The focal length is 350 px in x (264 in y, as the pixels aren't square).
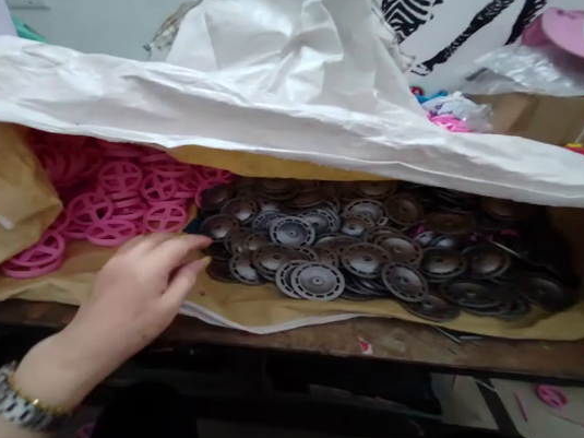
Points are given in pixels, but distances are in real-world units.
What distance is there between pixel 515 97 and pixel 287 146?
1082 mm

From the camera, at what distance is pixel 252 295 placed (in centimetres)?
40.1

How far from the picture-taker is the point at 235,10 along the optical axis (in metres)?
0.718

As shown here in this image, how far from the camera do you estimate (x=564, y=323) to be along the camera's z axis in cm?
40.3

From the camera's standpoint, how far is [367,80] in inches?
26.46

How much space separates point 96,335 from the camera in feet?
0.700

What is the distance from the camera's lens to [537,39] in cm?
109.6

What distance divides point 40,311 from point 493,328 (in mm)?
471

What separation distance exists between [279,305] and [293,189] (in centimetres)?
21.9

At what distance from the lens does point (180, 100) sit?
0.266 metres

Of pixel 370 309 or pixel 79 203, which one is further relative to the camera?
pixel 79 203

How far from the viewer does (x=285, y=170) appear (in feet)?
1.328

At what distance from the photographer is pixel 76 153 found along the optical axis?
516mm

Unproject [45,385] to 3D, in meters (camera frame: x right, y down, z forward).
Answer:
(-0.145, 0.129, 0.193)

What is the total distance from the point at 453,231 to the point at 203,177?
394 millimetres

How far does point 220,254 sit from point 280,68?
0.455m

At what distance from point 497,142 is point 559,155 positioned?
0.079m

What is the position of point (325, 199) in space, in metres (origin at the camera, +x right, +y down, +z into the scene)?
(0.043, -0.038, 0.489)

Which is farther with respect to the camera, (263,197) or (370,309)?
(263,197)

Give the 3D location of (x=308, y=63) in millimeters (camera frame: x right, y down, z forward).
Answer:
(26, -347, 570)
